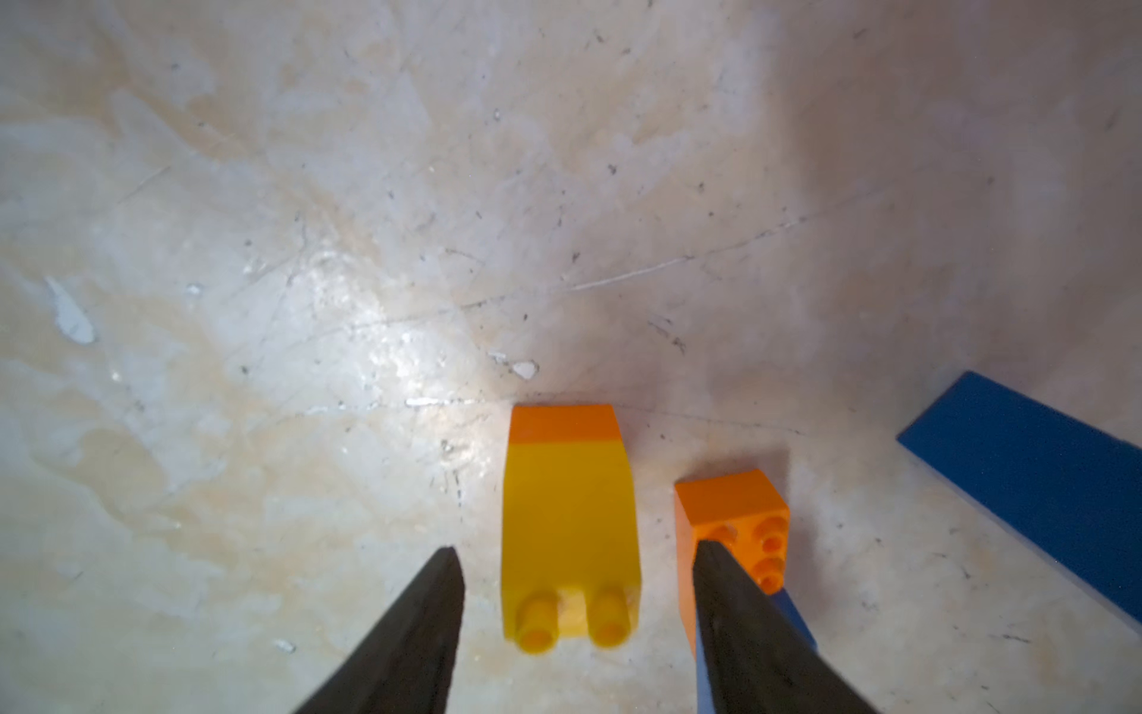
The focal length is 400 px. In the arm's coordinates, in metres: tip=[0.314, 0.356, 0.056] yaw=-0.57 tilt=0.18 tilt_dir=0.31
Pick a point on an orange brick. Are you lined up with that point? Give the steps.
Orange brick: pixel (730, 501)
Going straight down, the gripper lands at: (577, 578)
Gap right in the picture ~ 0.053 m
Gap up in the picture ~ -0.006 m (as if seen from straight overhead; perspective puts the point's pixel above the landing spot)
Picture right, in the arm's axes = (cos(yaw), sin(yaw)) = (cos(-0.57), sin(-0.57)) = (0.842, -0.540)
Picture up, in the arm's axes = (-sin(yaw), cos(yaw)) = (0.540, 0.842)
Move = gap right * picture right + gap up * picture up = 0.053 * (0.842, -0.540) + (-0.006) * (0.540, 0.842) = (0.041, -0.034) m
Goal = tip + move = (0.314, 0.356) + (0.041, -0.034) = (0.355, 0.322) m
Length of the move = sqrt(0.041**2 + (-0.034)**2) = 0.053 m
Lined up (within 0.02 m)? 0.053 >= 0.02, so no
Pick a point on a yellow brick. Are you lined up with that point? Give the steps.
Yellow brick: pixel (569, 519)
Going straight down, the gripper lands at: (577, 578)
Gap right in the picture ~ -0.002 m
Gap up in the picture ~ 0.012 m
Picture right, in the arm's axes = (cos(yaw), sin(yaw)) = (cos(-0.57), sin(-0.57)) = (0.842, -0.540)
Picture up, in the arm's axes = (-sin(yaw), cos(yaw)) = (0.540, 0.842)
Move = gap right * picture right + gap up * picture up = -0.002 * (0.842, -0.540) + 0.012 * (0.540, 0.842) = (0.005, 0.011) m
Goal = tip + move = (0.314, 0.356) + (0.005, 0.011) = (0.319, 0.367) m
Length of the move = sqrt(0.005**2 + 0.011**2) = 0.012 m
Lined up (within 0.02 m)? 0.012 < 0.02, so yes
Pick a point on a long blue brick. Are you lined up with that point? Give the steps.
Long blue brick: pixel (1018, 471)
Going straight down, the gripper lands at: (577, 578)
Gap right in the picture ~ 0.125 m
Gap up in the picture ~ 0.013 m
Picture right, in the arm's axes = (cos(yaw), sin(yaw)) = (cos(-0.57), sin(-0.57)) = (0.842, -0.540)
Picture up, in the arm's axes = (-sin(yaw), cos(yaw)) = (0.540, 0.842)
Move = gap right * picture right + gap up * picture up = 0.125 * (0.842, -0.540) + 0.013 * (0.540, 0.842) = (0.112, -0.057) m
Goal = tip + move = (0.314, 0.356) + (0.112, -0.057) = (0.426, 0.299) m
Length of the move = sqrt(0.112**2 + (-0.057)**2) = 0.126 m
Lined up (within 0.02 m)? 0.126 >= 0.02, so no
